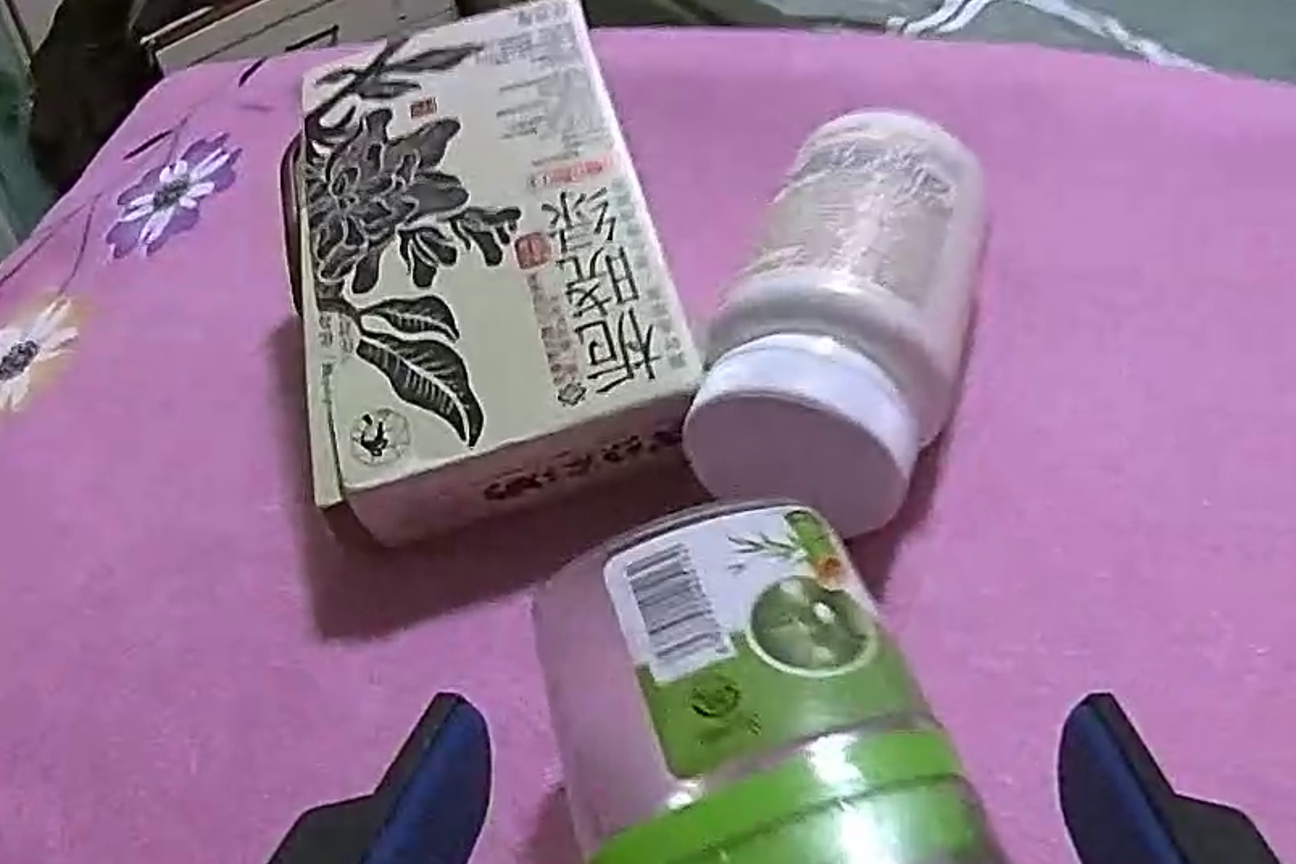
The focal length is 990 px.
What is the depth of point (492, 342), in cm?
18.4
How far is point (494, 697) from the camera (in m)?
0.169
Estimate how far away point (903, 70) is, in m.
0.274
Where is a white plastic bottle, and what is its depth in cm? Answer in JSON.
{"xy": [839, 342], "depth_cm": 16.7}
